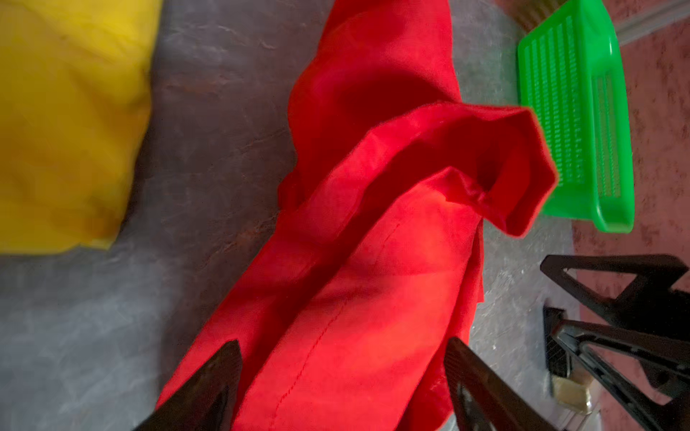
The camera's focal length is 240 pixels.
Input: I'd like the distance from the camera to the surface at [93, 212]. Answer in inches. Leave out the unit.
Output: 4.4
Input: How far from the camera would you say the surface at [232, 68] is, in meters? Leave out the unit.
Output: 0.178
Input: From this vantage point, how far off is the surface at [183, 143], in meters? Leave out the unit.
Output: 0.158
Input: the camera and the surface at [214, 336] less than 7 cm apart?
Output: No
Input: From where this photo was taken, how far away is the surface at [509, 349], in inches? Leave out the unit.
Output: 14.5
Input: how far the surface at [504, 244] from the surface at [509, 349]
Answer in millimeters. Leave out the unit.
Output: 148
